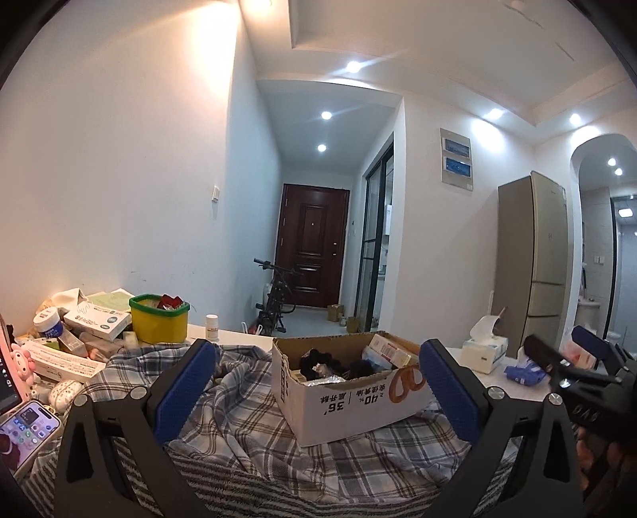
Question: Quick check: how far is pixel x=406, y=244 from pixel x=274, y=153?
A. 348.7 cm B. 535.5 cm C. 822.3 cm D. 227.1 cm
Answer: D

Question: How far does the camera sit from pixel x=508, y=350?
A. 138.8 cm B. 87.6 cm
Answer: A

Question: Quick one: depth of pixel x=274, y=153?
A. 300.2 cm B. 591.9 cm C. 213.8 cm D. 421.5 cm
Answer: A

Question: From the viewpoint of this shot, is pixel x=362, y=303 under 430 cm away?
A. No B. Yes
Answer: B

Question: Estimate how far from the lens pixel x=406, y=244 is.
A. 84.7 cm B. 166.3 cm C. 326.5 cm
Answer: B

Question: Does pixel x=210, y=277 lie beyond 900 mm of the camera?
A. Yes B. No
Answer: A

